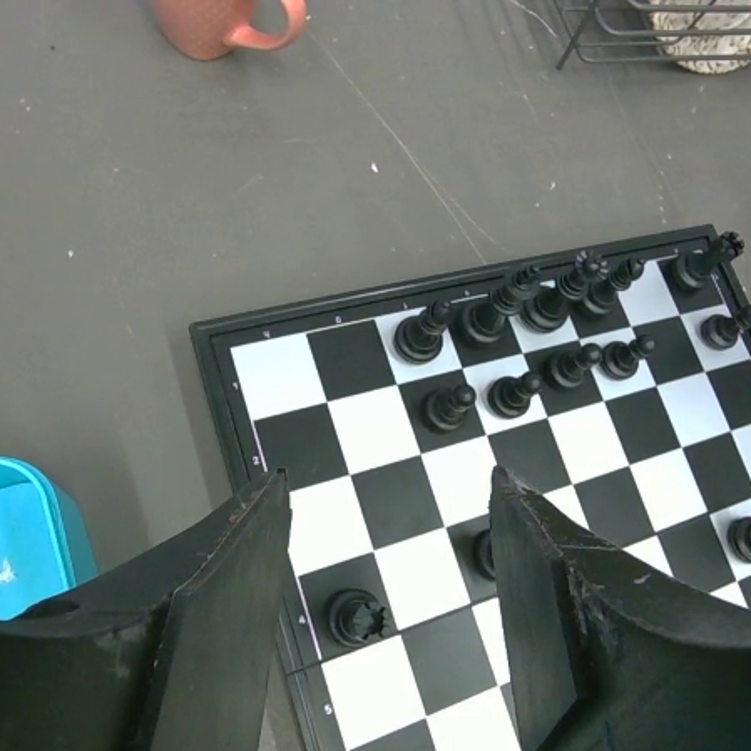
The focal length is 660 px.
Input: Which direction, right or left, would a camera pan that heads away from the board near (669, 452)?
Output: left
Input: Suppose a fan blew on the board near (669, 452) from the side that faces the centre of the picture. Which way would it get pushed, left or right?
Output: right
